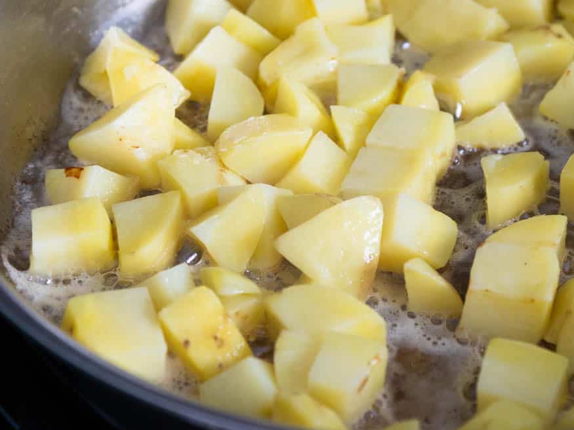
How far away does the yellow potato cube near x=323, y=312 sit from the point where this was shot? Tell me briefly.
About 45.2 cm from the camera.
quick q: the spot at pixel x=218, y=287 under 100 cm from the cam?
Yes
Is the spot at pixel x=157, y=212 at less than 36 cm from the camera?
No
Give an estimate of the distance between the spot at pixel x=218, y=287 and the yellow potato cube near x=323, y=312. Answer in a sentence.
They're about 3.4 cm apart.
